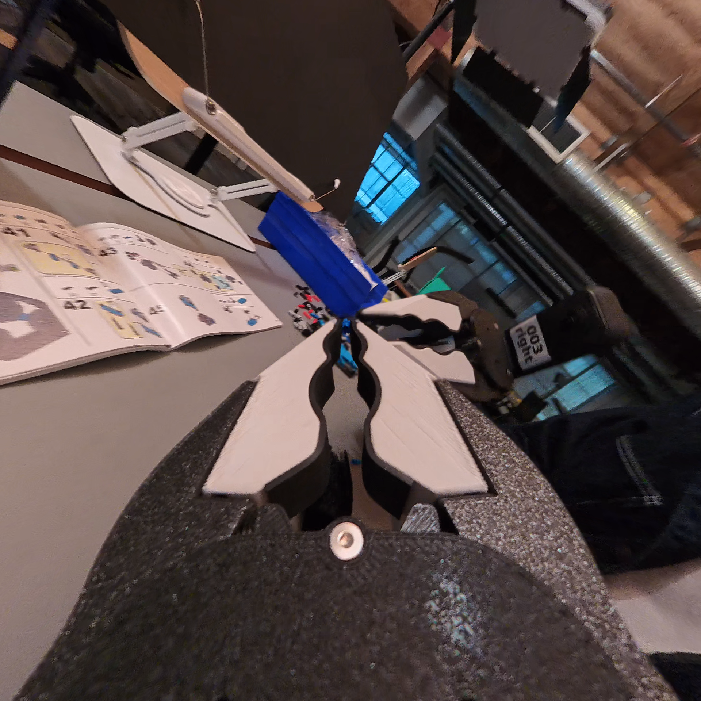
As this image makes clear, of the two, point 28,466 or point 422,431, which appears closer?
point 422,431

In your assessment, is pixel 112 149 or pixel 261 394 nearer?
pixel 261 394

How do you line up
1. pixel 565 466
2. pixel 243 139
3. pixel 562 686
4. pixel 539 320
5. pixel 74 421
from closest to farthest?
pixel 562 686 < pixel 74 421 < pixel 539 320 < pixel 243 139 < pixel 565 466

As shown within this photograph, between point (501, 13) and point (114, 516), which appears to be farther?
point (501, 13)

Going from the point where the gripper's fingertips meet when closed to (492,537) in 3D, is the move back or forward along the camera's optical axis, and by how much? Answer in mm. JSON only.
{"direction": "back", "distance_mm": 97}

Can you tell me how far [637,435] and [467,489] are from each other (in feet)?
1.288

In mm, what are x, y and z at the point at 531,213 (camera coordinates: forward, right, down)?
(4801, 2959, -2244)

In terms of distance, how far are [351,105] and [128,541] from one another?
23.23 inches

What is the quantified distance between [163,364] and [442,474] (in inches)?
8.56

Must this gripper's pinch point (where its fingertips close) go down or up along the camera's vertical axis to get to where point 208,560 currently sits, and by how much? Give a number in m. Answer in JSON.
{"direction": "down", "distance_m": 0.049}

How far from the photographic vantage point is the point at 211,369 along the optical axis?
0.248 metres

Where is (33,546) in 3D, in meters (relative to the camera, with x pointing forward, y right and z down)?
(0.113, -0.122, 0.076)

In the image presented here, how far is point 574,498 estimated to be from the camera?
0.331 m

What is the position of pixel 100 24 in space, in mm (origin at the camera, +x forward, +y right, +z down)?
(1448, -1230, -1604)

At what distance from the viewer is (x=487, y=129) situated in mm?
4559

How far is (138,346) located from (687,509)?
0.455 meters

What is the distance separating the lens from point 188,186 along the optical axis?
460 millimetres

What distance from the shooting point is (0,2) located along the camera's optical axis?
17.1 centimetres

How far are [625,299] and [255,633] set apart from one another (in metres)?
5.561

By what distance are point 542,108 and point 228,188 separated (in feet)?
12.426

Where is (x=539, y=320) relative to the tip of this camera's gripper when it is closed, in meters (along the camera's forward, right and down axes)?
(0.087, 0.153, -0.010)

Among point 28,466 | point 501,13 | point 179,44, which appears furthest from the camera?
point 501,13

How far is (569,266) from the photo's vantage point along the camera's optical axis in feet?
15.238

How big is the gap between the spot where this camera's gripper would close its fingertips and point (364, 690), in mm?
129

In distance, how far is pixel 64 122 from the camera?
34.0 centimetres

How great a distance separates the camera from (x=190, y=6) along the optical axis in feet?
0.832

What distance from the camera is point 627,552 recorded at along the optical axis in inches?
10.99
